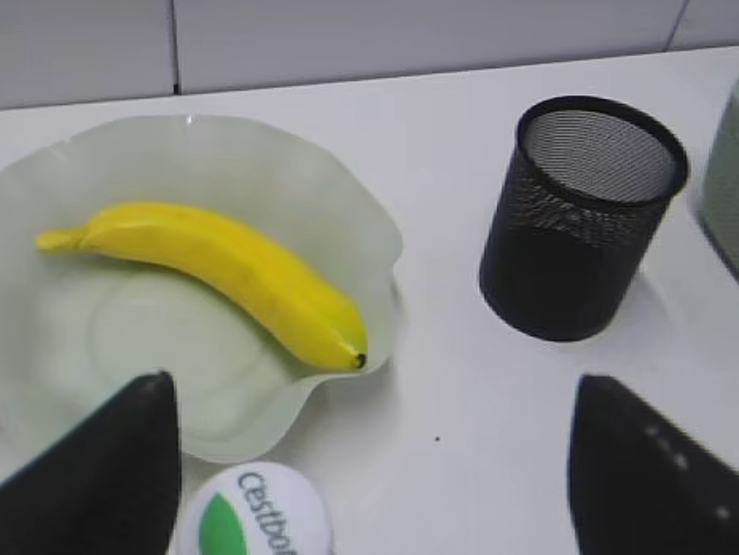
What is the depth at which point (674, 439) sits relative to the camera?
3.88 inches

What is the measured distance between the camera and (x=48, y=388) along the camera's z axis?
1.159ft

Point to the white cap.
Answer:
(255, 543)

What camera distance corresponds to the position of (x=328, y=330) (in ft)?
1.117

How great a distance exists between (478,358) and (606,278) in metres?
0.074

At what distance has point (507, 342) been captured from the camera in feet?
1.345

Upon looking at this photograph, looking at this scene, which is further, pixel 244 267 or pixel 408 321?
pixel 408 321

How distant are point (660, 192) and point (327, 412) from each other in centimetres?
18.3

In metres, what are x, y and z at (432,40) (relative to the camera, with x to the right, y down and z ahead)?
(0.046, -0.174, 0.567)

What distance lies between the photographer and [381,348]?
0.343 meters

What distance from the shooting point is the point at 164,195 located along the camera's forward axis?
1.411 ft

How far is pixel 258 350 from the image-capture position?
0.389 meters

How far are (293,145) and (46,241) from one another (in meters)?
0.134

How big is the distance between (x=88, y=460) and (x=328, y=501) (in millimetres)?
264

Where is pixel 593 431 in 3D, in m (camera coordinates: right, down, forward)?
(0.031, 0.021, 0.110)

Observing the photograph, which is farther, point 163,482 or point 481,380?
point 481,380

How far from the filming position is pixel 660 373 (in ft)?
1.335

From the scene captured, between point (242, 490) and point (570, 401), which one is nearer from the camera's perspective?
point (242, 490)
